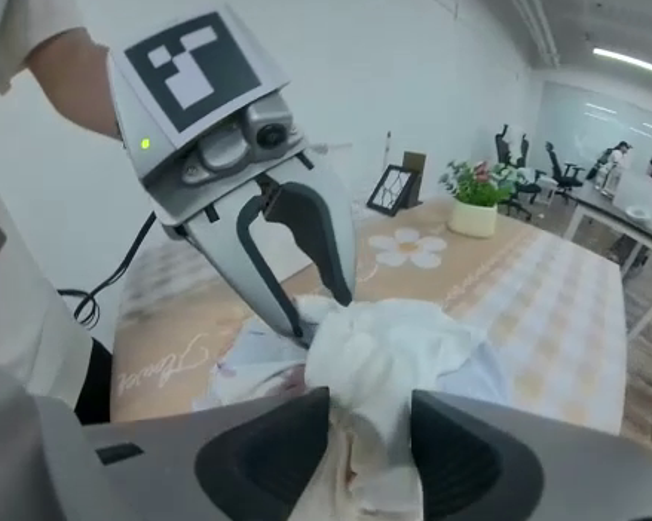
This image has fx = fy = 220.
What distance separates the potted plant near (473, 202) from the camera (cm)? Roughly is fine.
44
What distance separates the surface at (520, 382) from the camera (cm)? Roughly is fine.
17
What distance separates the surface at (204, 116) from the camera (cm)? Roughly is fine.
10
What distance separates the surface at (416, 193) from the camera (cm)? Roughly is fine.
62
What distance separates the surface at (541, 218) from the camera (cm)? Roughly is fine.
192
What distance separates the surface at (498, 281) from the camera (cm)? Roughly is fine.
32
